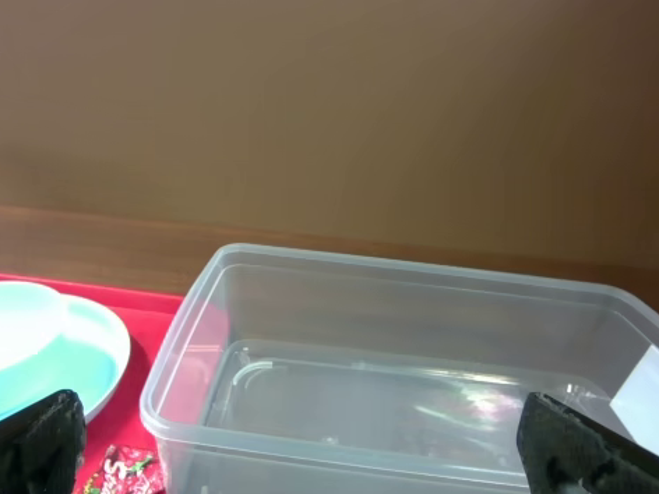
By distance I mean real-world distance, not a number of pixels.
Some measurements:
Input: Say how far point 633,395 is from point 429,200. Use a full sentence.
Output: The direct distance between point 633,395 and point 429,200 works out to 0.335 meters.
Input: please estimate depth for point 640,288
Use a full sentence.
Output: The distance from the camera to point 640,288 comes out to 0.596 meters.
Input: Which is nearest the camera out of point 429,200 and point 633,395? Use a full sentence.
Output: Between point 429,200 and point 633,395, the one that comes first in depth is point 633,395.
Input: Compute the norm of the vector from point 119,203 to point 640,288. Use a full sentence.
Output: The actual distance between point 119,203 and point 640,288 is close to 0.689 meters.
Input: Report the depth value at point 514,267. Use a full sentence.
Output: Measured from the camera, point 514,267 is 0.610 meters away.
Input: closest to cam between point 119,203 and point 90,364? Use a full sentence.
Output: Of point 119,203 and point 90,364, the lower depth value goes to point 90,364.
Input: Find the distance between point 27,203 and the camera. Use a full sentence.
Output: Point 27,203 is at a depth of 0.596 meters.
